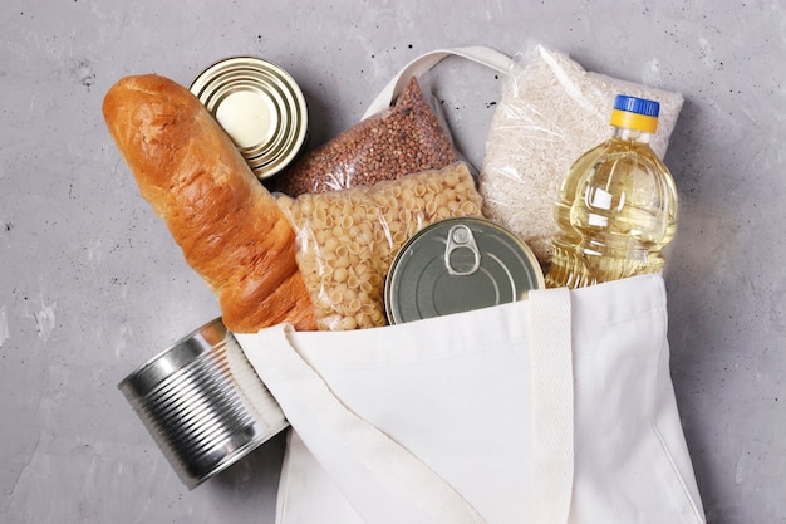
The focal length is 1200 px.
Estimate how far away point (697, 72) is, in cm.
83.2
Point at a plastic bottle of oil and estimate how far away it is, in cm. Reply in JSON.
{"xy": [614, 205], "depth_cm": 75.6}
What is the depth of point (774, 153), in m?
0.834
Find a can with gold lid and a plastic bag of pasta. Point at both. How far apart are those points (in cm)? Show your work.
Can with gold lid: at (458, 270), depth ~ 75.2 cm
Plastic bag of pasta: at (368, 238), depth ~ 75.7 cm
Offset in the image plane ~ 6.0 cm
Depth offset = 75.7 - 75.2 = 0.5 cm
Straight-line distance = sqrt(offset in the image plane**2 + depth offset**2) = sqrt(6.0**2 + 0.5**2) = 6.0 cm
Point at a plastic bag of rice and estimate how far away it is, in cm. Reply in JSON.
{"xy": [550, 138], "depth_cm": 78.9}
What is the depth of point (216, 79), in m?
0.812
